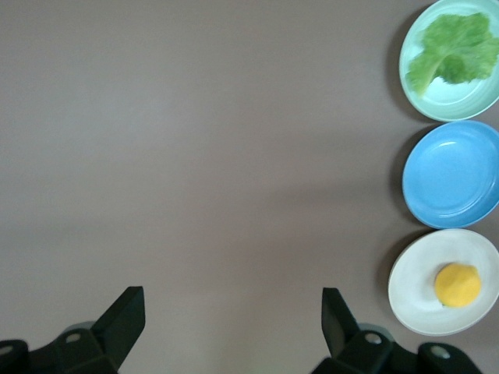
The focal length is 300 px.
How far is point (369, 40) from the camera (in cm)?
50.5
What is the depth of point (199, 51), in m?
0.498
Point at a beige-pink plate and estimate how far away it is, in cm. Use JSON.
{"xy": [405, 290], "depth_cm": 60.3}
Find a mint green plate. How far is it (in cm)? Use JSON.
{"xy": [456, 105], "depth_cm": 52.3}
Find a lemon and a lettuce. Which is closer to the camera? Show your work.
Lemon: pixel (458, 284), depth ≈ 55.9 cm
Lettuce: pixel (452, 58), depth ≈ 49.5 cm
Depths: 49.5 < 55.9
Answer: lettuce
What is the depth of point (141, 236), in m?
0.564
